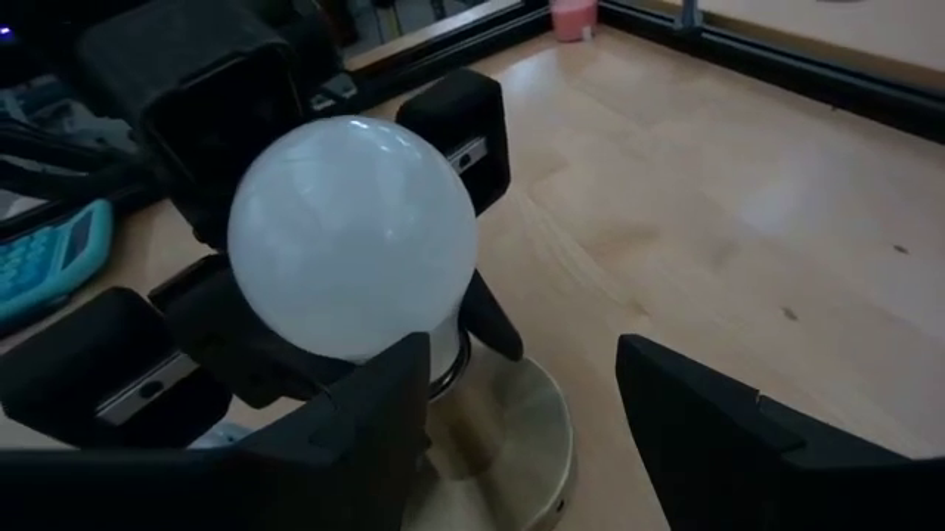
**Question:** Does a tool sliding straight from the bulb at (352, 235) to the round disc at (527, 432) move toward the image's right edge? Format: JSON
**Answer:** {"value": "yes"}

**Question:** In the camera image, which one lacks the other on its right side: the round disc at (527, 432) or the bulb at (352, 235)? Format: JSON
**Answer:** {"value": "the round disc"}

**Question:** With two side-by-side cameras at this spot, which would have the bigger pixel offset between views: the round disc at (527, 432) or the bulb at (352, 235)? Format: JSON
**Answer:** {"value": "the bulb"}

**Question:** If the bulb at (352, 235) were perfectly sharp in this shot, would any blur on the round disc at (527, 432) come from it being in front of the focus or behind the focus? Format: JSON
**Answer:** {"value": "behind the focus"}

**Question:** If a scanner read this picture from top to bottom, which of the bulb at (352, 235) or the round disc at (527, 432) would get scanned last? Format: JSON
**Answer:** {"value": "the round disc"}

